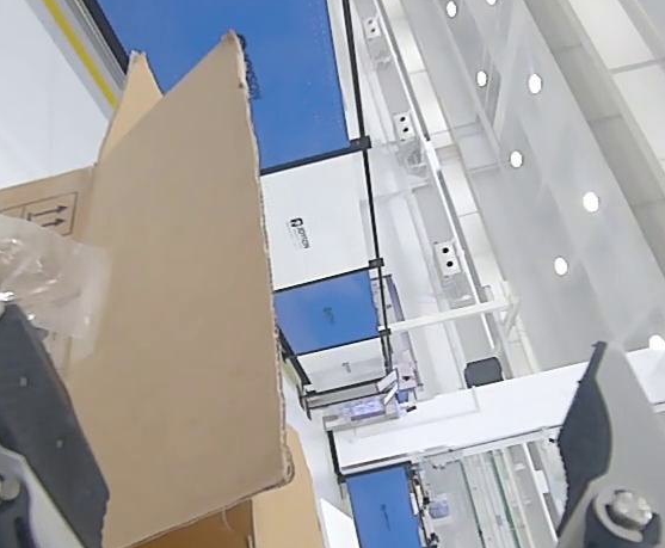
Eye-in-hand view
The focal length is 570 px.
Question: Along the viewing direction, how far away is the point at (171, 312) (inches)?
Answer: Somewhere near 9.0 inches.

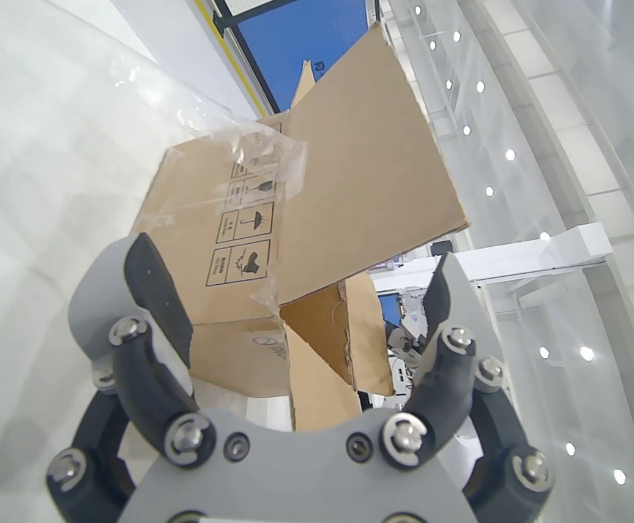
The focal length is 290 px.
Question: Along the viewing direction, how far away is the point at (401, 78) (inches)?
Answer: Somewhere near 7.8 inches.

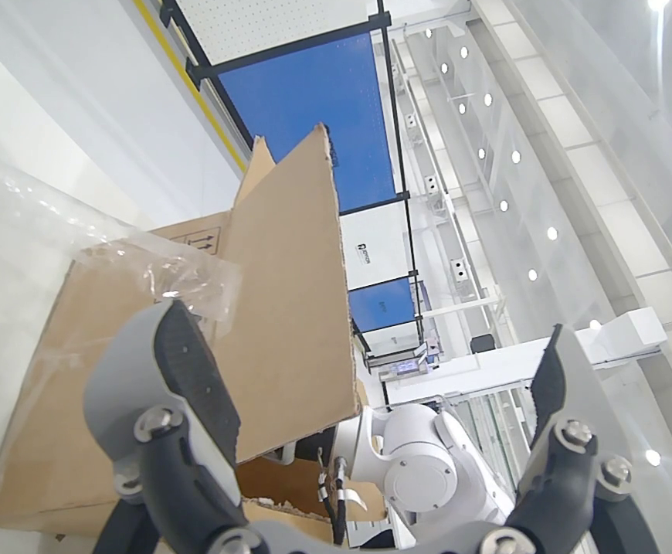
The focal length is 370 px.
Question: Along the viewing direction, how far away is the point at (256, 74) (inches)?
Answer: Somewhere near 91.1 inches.

